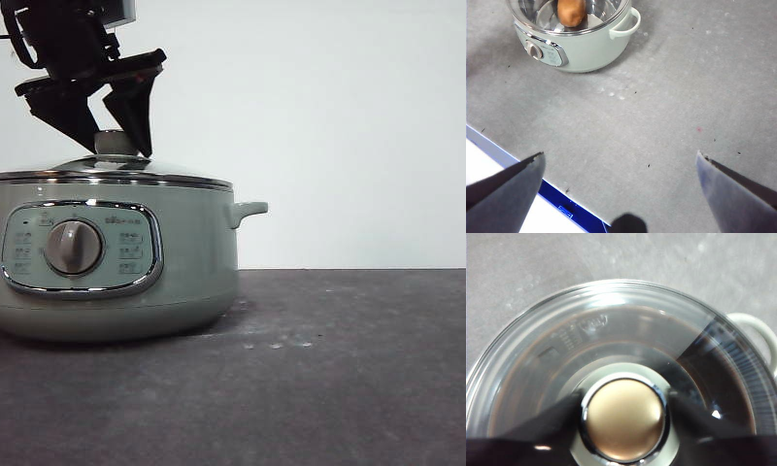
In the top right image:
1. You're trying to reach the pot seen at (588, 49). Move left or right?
left
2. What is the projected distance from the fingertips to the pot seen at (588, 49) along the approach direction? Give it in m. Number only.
0.324
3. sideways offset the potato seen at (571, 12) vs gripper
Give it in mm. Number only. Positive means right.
-107
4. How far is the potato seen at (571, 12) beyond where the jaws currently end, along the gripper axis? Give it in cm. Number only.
37.2
